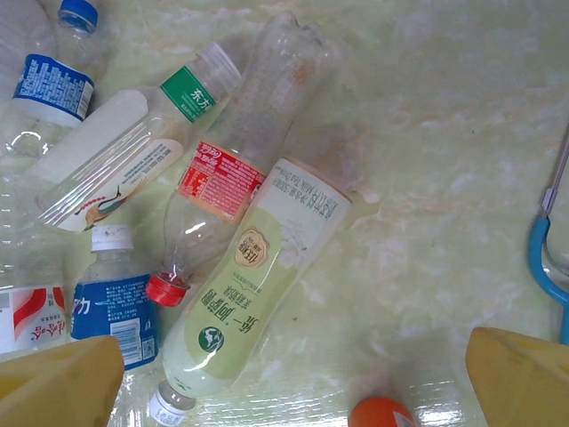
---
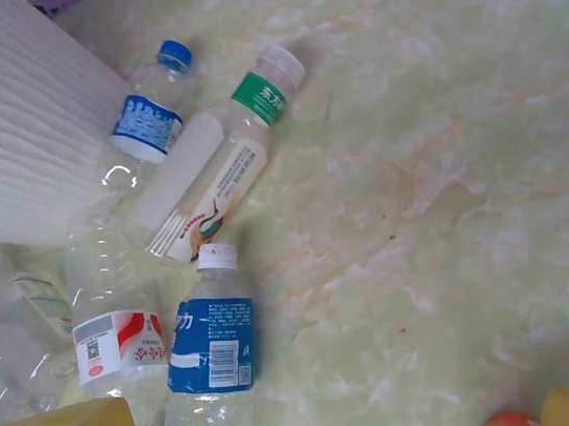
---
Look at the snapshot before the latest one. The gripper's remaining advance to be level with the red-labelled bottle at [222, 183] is 16.7 cm.
